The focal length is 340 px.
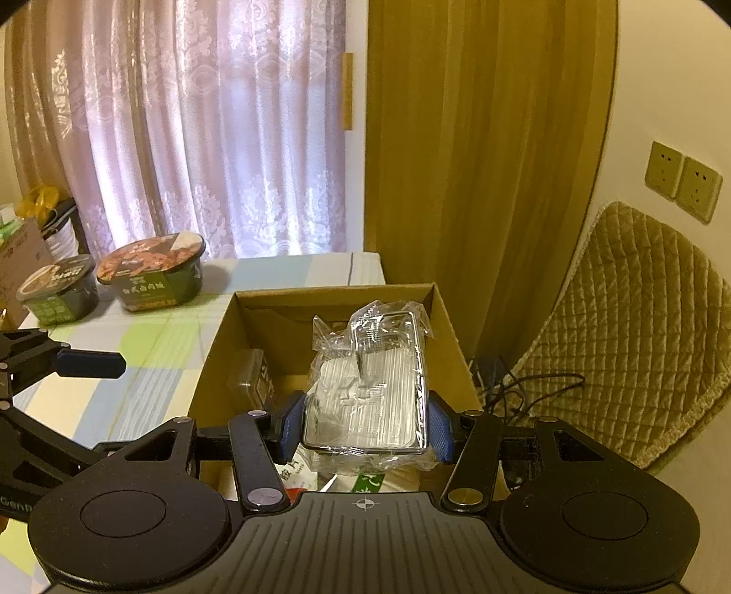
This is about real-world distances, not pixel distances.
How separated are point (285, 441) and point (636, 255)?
0.618 meters

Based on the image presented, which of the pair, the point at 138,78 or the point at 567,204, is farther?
the point at 138,78

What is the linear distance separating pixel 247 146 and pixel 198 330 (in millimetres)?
1079

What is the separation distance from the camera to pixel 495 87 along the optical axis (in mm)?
462

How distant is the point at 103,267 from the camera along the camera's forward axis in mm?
460

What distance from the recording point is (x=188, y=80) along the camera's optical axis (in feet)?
3.253

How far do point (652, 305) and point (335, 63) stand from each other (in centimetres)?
126.9

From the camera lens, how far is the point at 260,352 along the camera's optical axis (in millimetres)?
330

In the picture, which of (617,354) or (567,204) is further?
(567,204)

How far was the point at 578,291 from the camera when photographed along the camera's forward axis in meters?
0.597

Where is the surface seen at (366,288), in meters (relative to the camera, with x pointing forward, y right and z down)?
(0.339, 0.002, -0.027)

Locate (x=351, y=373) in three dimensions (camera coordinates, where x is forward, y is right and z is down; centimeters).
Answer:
(15.2, -0.6, 2.6)

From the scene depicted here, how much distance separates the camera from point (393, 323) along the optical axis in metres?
0.152

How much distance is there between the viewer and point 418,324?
149mm

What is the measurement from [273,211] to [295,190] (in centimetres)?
13.8

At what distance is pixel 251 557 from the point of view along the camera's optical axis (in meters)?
0.041

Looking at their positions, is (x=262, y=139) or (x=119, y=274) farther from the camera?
(x=262, y=139)

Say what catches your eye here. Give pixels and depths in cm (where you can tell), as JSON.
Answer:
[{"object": "clear plastic box", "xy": [254, 379]}, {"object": "crinkled wrapper", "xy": [365, 389], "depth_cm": 14.4}]
